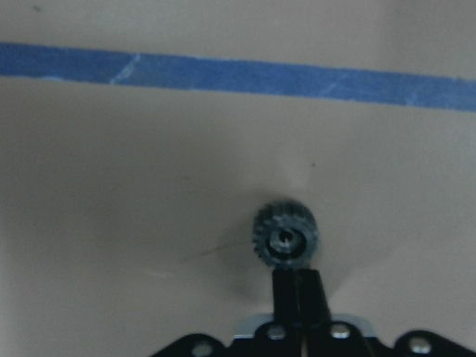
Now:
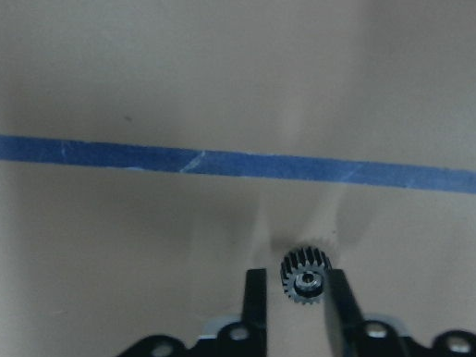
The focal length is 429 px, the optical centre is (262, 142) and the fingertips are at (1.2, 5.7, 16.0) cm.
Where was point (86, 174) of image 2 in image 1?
out of view
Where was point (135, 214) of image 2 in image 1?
[59, 140]
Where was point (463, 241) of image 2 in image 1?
out of view
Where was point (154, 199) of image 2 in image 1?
[81, 120]
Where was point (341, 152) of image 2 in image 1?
[319, 56]
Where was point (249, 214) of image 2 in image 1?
[202, 142]
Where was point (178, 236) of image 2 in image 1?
[116, 170]
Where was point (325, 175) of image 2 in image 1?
[299, 88]
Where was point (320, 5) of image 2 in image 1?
out of view
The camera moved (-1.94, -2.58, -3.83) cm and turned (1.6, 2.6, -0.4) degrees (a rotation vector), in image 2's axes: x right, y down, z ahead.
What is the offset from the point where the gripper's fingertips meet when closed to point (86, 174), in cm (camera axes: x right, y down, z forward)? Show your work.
In image 1: out of view, so can't triangulate
Depth by eye ≈ 16.3 cm
Right of the camera = (x − centre x) × depth / focal length = (86 − 262) × 16.3 / 429 = -6.7 cm
Down from the camera = (y − centre y) × depth / focal length = (174 − 142) × 16.3 / 429 = 1.2 cm
From the fingertips = (right, down, depth) − fingertips = (-6.7, 1.2, 16.3) − (1.2, 5.7, 16.0) = (-7.9, -4.5, 0.3) cm
Between the fingers? no
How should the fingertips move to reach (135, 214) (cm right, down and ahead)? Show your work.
In image 1: (59, 140)
Lens distortion: small
With the camera's turn undone = (59, 140) rotated by (-1.6, -2.6, 0.4) degrees = (35, 151)
Parallax in x = 35 − 135 = -100 px
Pixels from centre = 35 − 262 = -227 px
Depth = (focal length × move right − pixels from centre × move ahead) / parallax = (429 × (-1.94) − (-227) × (-3.83)) / (-100) = (-832.26 − 869.41) / (-100) = -1701.67 / (-100) = 17.0 cm
Right of the camera = (x − centre x) × depth / focal length = (135 − 262) × 17.0 / 429 = -5.0 cm
Down from the camera = (y − centre y) × depth / focal length = (214 − 142) × 17.0 / 429 = 2.9 cm
From the fingertips = (right, down, depth) − fingertips = (-5.0, 2.9, 17.0) − (1.2, 5.7, 16.0) = (-6.2, -2.8, 1.0) cm
Between the fingers? no
